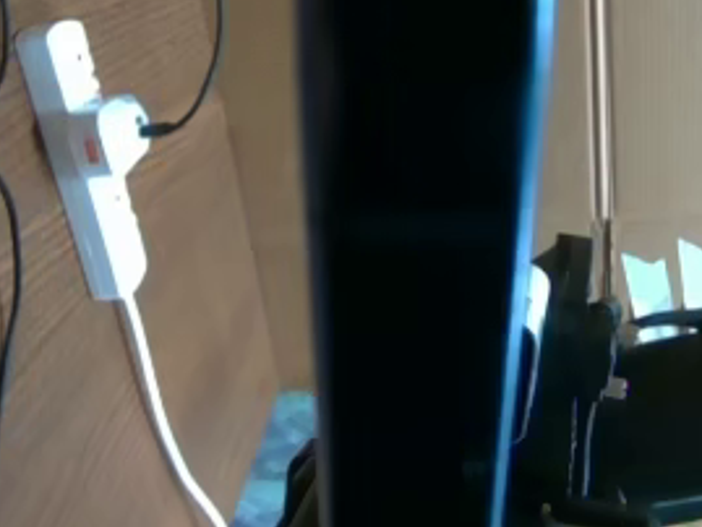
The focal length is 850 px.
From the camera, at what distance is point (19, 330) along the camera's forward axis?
56.4 centimetres

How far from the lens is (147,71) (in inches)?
31.03

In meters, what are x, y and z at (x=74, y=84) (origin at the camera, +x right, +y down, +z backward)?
(-0.191, -0.125, -0.601)

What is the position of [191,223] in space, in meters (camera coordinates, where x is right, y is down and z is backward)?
(-0.158, -0.042, -0.873)

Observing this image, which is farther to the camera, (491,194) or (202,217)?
(202,217)

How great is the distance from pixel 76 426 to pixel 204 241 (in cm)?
32.1

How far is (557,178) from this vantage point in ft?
3.258

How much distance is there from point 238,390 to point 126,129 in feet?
1.464

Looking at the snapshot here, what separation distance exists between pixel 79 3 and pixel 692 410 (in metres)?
0.575

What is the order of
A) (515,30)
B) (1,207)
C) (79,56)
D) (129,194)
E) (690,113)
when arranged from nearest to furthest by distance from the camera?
(515,30)
(1,207)
(79,56)
(129,194)
(690,113)

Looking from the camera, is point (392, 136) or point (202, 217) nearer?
point (392, 136)

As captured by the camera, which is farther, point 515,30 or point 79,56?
point 79,56

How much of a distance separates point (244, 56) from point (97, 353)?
45.3cm

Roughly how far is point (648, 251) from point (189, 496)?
23.66 inches

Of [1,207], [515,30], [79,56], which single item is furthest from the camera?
[79,56]

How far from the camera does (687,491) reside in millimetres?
259

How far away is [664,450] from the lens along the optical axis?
0.266 m

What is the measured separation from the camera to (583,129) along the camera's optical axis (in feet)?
3.156

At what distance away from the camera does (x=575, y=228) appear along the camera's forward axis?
1017mm

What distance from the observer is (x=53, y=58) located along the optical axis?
58.0 cm

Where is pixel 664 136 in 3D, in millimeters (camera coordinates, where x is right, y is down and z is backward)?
(365, -147, -955)

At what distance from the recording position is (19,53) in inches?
22.85
